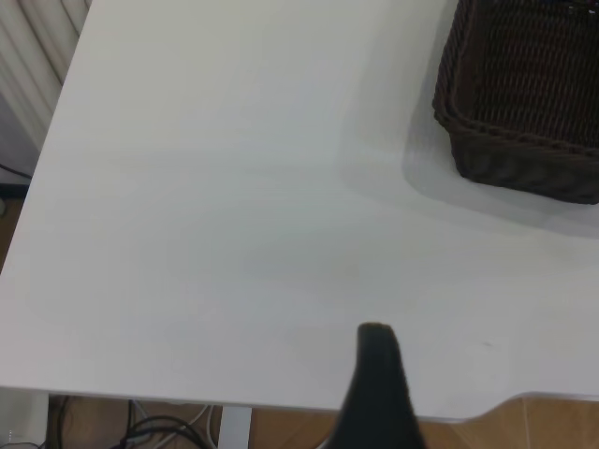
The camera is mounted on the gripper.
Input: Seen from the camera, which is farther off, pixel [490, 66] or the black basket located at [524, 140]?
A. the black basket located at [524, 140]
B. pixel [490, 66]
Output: B
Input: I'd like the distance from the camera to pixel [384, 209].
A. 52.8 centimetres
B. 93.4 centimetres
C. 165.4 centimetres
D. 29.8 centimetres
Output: A
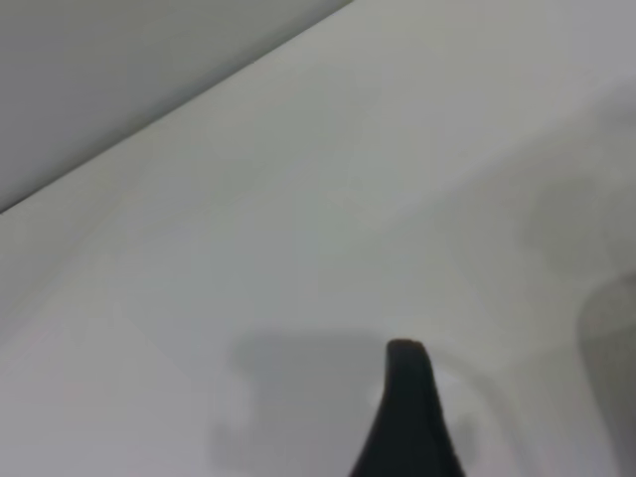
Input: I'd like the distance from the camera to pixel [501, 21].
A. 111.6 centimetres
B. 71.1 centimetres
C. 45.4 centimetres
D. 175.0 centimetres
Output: C
